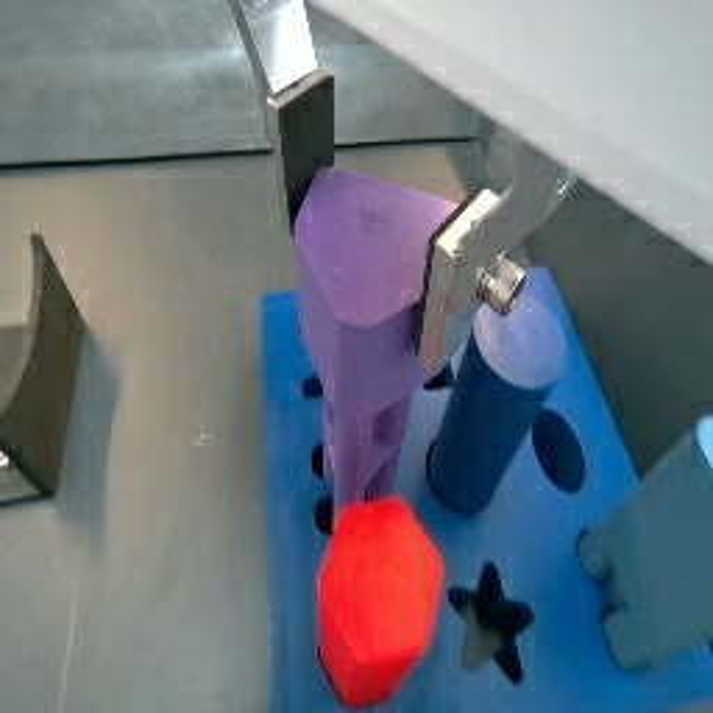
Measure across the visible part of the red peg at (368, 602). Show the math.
Actual size ≈ 3.8 cm
Edges: (318, 602), (438, 602)
Apparent size = 438 − 318 = 120 px
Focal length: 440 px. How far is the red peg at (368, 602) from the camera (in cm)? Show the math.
Distance from the camera = focal length × actual size / apparent size = 440 × 3.8 / 120 = 13.9 cm
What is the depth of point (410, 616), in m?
0.133
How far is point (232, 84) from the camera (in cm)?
46.7
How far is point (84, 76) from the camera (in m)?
0.449
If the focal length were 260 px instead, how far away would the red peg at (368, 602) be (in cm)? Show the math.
Distance from the camera = focal length × actual size / apparent size = 260 × 3.8 / 120 = 8.2 cm
